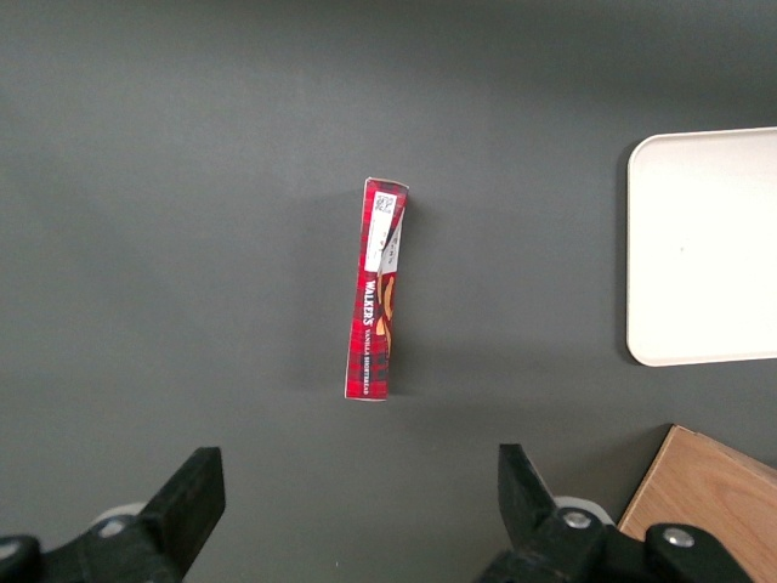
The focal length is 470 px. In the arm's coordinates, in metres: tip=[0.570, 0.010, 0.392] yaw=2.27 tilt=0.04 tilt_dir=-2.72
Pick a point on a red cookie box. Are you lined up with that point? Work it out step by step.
Red cookie box: at (380, 290)
Going straight down, the gripper lands at: (373, 317)
Error right in the picture ~ 0.007 m
Error up in the picture ~ 0.024 m
Picture right, in the arm's axes = (cos(yaw), sin(yaw)) = (cos(2.27), sin(2.27)) = (-0.644, 0.765)
Picture up, in the arm's axes = (-sin(yaw), cos(yaw)) = (-0.765, -0.644)
Move = error right * picture right + error up * picture up = 0.007 * (-0.644, 0.765) + 0.024 * (-0.765, -0.644) = (-0.023, -0.010) m
Target = tip + move = (0.570, 0.010) + (-0.023, -0.010) = (0.547, 0.000) m
Distance to move = sqrt((-0.023)**2 + (-0.010)**2) = 0.025 m
Lined up (within 0.02 m)? 0.025 >= 0.02, so no
